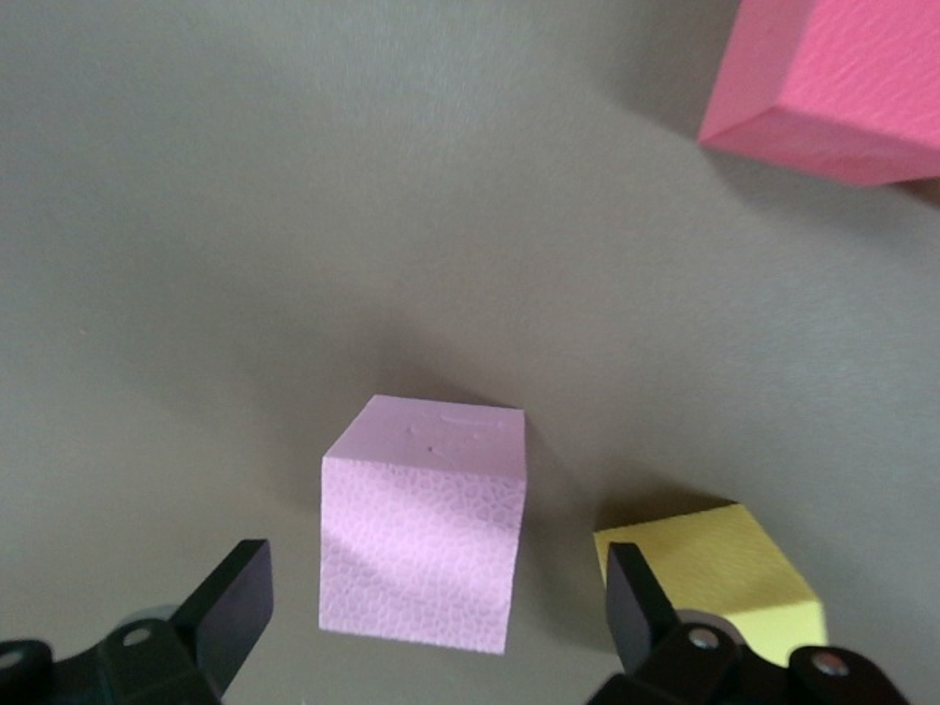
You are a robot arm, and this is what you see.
### Which way, right or left in the camera's view, would the cube at x=716, y=564 move if kicked on the side turned away from the block at x=422, y=500?
(A) right (B) left
(B) left

### If someone who confuses left with right were asked to point at the object on the left here, which would they point at, the cube at x=716, y=564 or the block at x=422, y=500?
(A) the cube (B) the block
(A) the cube

